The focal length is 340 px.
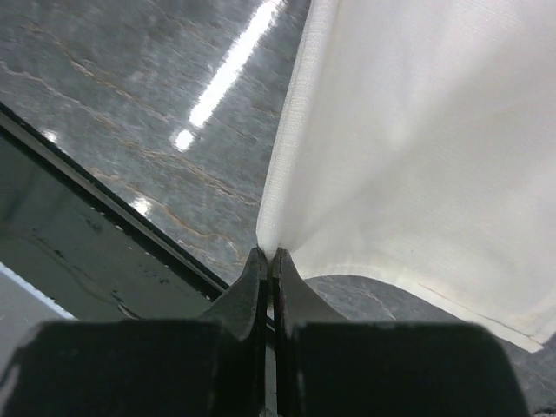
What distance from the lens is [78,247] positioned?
28.4cm

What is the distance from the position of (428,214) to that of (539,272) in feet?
0.255

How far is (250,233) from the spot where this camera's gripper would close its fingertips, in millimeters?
100

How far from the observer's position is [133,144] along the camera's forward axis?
0.784 feet

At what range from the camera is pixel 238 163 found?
0.228 meters

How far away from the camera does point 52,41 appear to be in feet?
0.727

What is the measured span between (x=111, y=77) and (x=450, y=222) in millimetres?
233

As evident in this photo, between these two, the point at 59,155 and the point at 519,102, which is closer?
the point at 519,102

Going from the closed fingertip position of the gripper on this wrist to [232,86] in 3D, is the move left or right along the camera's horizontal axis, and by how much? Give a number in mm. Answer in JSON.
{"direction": "left", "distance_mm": 25}

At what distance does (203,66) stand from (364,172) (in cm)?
11.7

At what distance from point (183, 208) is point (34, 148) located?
0.127 metres

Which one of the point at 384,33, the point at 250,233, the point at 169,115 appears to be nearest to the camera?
the point at 384,33

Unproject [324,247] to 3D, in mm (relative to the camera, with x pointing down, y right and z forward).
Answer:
(23, 30, 209)

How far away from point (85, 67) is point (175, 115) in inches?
2.70

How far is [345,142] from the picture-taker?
0.181 m

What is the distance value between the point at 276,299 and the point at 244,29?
0.547 ft

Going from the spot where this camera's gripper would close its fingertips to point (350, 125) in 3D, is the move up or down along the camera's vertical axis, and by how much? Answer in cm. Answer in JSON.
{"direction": "up", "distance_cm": 6.5}

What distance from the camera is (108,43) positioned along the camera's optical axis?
0.705 ft

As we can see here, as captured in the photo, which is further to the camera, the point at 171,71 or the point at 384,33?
the point at 171,71

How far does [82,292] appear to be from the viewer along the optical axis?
0.989 ft

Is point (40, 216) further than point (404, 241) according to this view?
Yes

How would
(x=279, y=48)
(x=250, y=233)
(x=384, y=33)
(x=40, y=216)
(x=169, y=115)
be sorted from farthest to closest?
(x=40, y=216) → (x=250, y=233) → (x=169, y=115) → (x=279, y=48) → (x=384, y=33)

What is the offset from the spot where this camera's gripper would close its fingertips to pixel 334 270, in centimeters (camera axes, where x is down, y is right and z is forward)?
(1.9, 4.0, 7.4)

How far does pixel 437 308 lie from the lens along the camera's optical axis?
0.237 meters

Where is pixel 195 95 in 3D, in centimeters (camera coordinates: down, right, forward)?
(-7.3, -5.2, 21.6)

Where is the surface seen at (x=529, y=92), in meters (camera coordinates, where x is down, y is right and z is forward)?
(-0.058, 0.125, 0.166)

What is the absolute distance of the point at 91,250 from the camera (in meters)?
0.283
